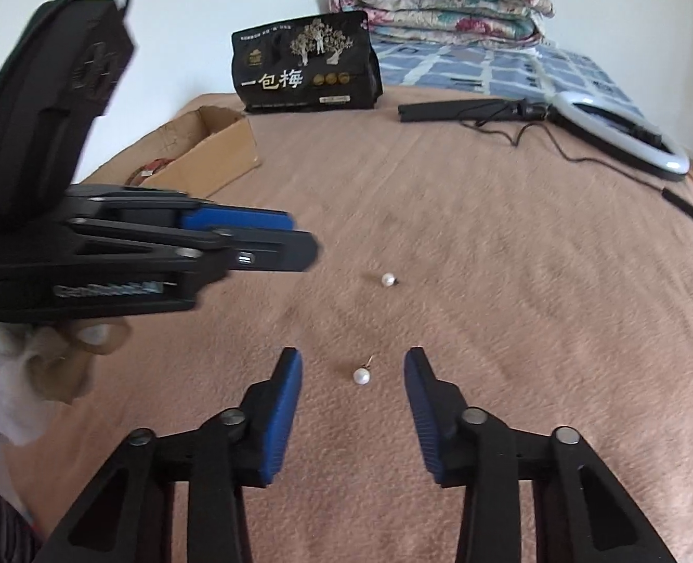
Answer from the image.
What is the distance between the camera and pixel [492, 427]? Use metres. About 0.069 m.
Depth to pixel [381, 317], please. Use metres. It's 0.194 m away.
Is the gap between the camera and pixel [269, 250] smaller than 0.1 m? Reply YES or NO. NO
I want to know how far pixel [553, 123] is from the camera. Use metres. The camera is 0.340 m from pixel [553, 123].
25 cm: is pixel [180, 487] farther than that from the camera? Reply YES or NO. NO
